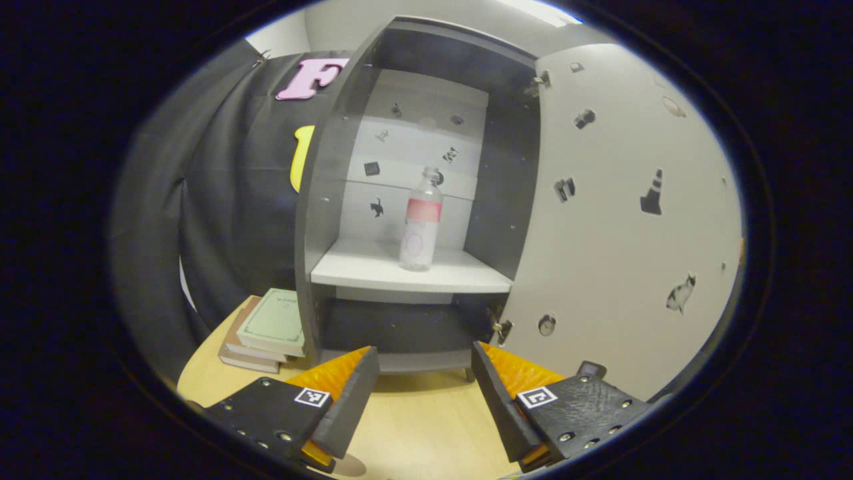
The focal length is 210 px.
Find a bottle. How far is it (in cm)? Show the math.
Location: (424, 199)
Edges: (406, 215), (439, 221)
Span in the image = sqrt((439 - 406)^2 + (221 - 215)^2) = 34 px
Actual span: about 5.9 cm
Distance from the camera = focal length * actual span / span in the image = 210 * 5.9 / 34 = 36.4 cm
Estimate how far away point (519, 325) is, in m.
0.333
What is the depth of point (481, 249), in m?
0.535
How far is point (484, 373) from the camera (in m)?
0.106
